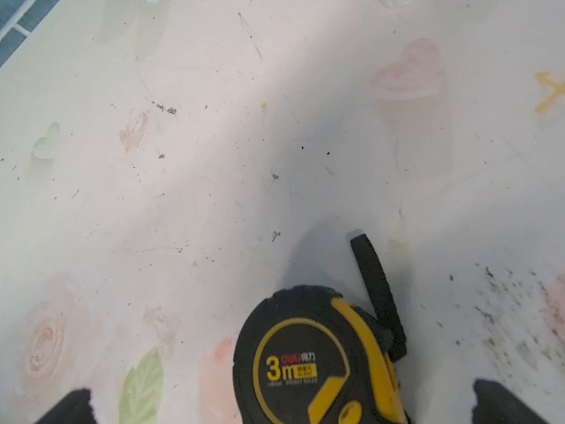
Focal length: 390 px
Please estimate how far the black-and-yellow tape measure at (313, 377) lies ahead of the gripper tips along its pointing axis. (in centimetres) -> Approx. 3.7 cm.
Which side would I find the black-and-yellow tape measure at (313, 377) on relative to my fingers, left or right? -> Hmm, right.
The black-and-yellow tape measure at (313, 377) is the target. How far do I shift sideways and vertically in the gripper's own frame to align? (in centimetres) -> Shift 1.4 cm to the right and 3.8 cm down.
